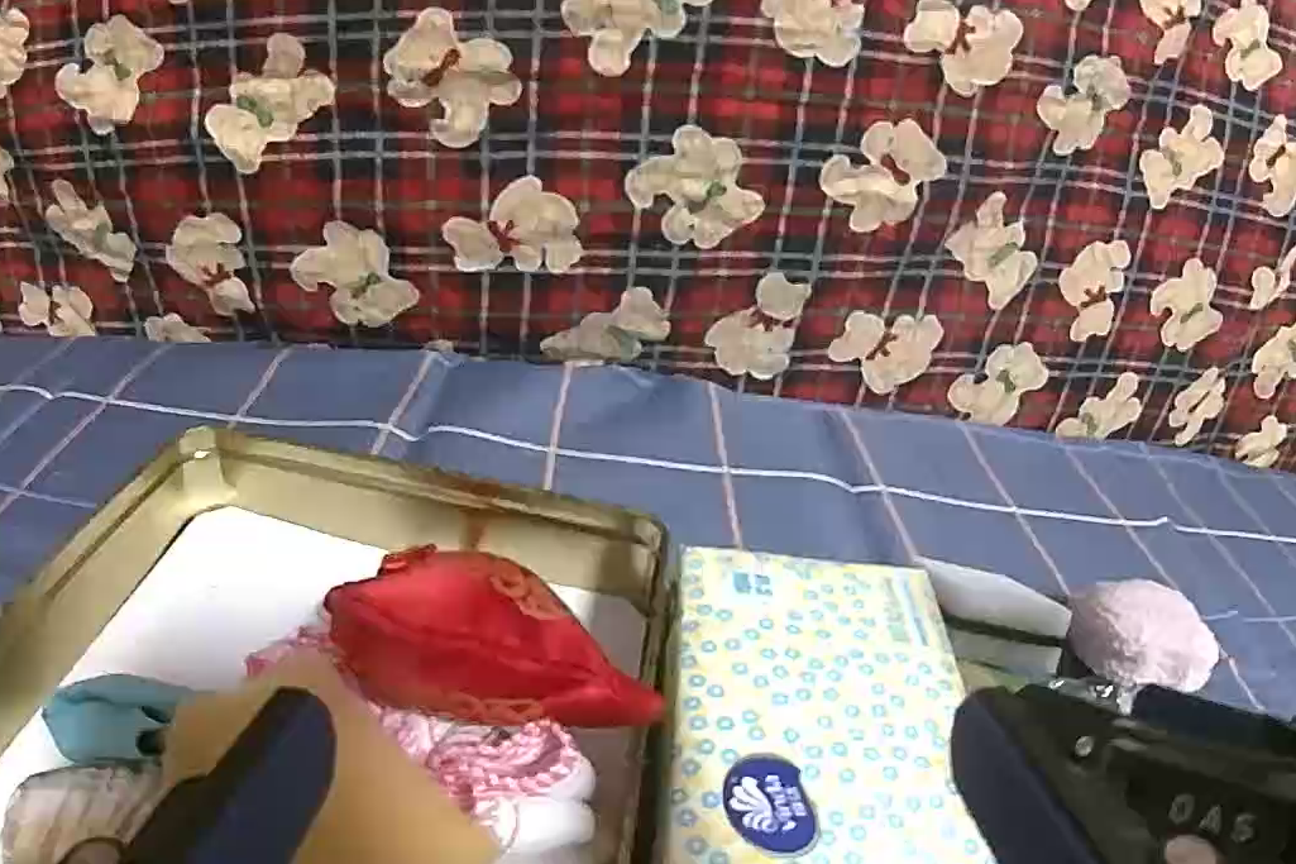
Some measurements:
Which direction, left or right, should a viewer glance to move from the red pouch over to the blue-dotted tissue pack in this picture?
right
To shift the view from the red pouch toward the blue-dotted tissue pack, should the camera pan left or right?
right
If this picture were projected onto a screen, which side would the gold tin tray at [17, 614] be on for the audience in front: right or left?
left
